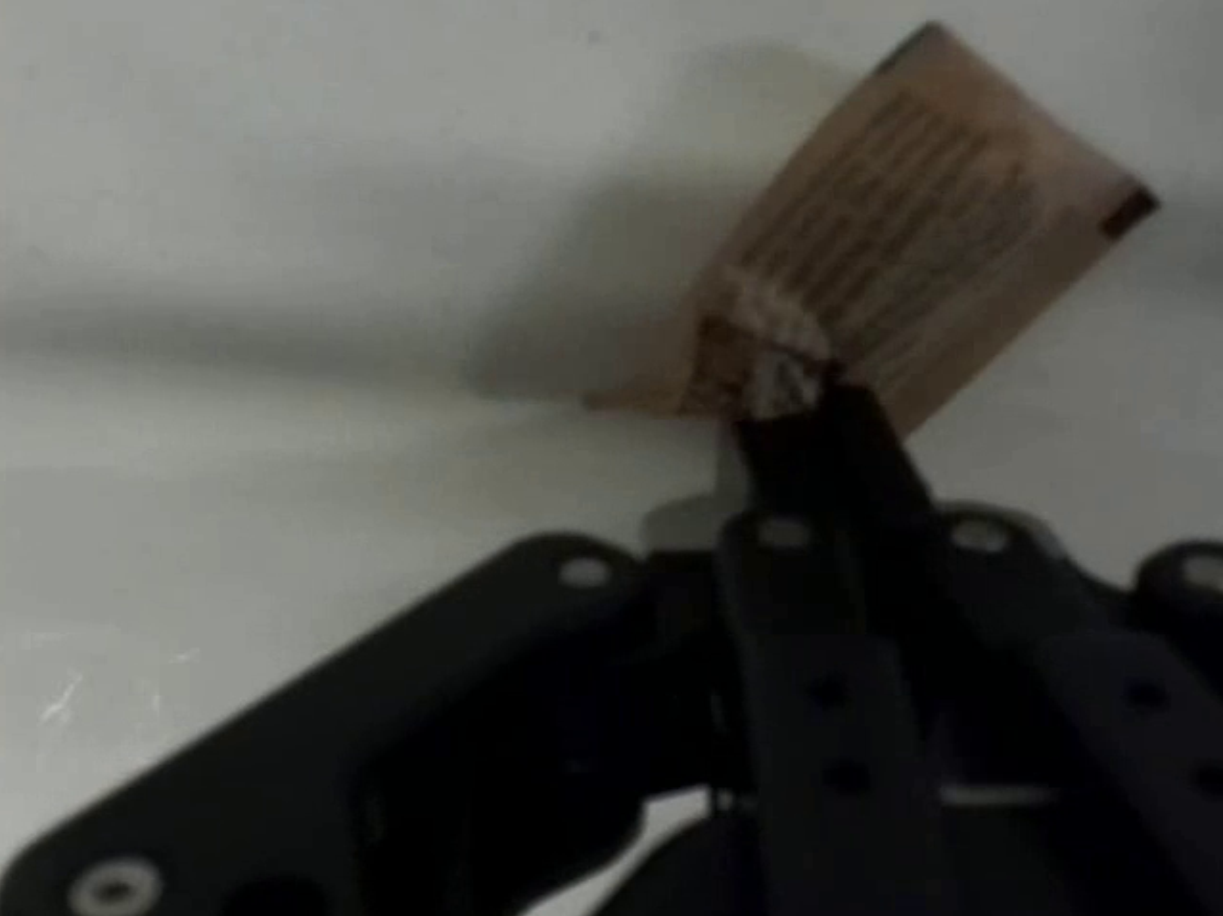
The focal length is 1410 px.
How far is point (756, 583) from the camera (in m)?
0.122
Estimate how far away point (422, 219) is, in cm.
15.2
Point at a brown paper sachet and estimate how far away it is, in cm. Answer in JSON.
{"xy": [940, 211], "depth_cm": 15.5}
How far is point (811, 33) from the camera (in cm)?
14.4
